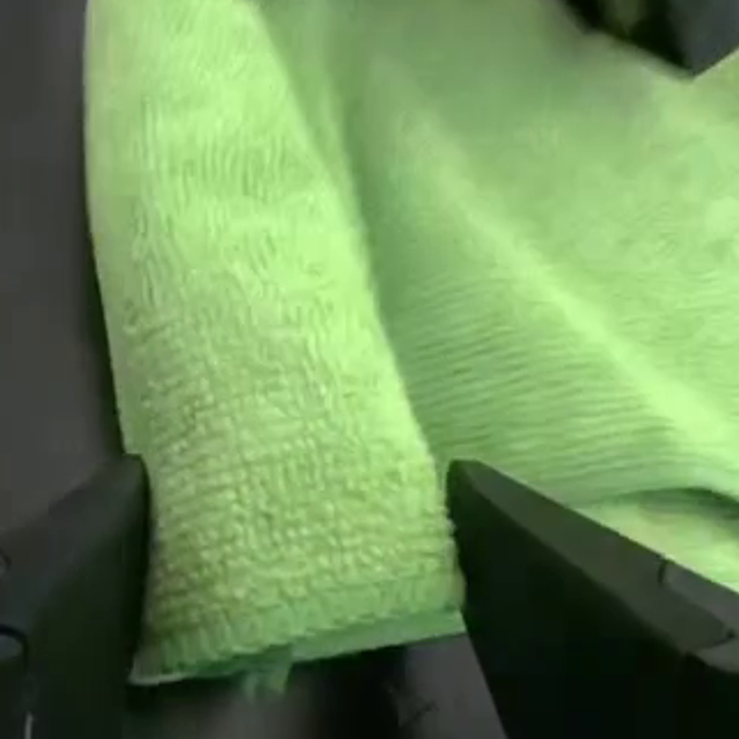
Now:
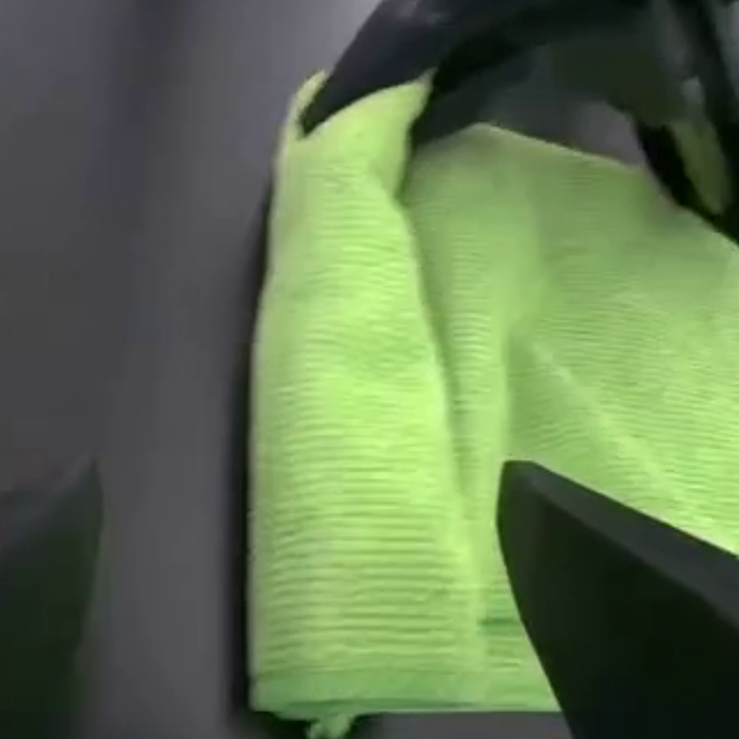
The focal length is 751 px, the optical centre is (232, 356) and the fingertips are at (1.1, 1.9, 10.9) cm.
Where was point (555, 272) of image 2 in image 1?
[451, 114]
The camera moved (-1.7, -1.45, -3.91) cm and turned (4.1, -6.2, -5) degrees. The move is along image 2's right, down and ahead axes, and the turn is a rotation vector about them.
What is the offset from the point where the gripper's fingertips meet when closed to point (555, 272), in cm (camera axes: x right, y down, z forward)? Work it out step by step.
In image 1: (451, 114)
Lens distortion: small
With the camera's turn undone = (451, 114) rotated by (-4.1, 6.2, 5) degrees = (556, 188)
Disparity in y = 188 − 272 = -84 px
Pixels from centre = 188 − 356 = -168 px
Depth = (focal length × move down − pixels from centre × move ahead) / disparity = (751 × (-1.45) − (-168) × (-3.91)) / (-84) = (-1088.95 − 656.88) / (-84) = -1745.83 / (-84) = 20.8 cm
Right of the camera = (x − centre x) × depth / focal length = (555 − 232) × 20.8 / 751 = 8.9 cm
Down from the camera = (y − centre y) × depth / focal length = (272 − 356) × 20.8 / 751 = -2.3 cm
Offset = (right, down, depth) − fingertips = (8.9, -2.3, 20.8) − (1.1, 1.9, 10.9) = (7.8, -4.2, 9.9) cm
If I closed now, would that point be between the fingertips? no
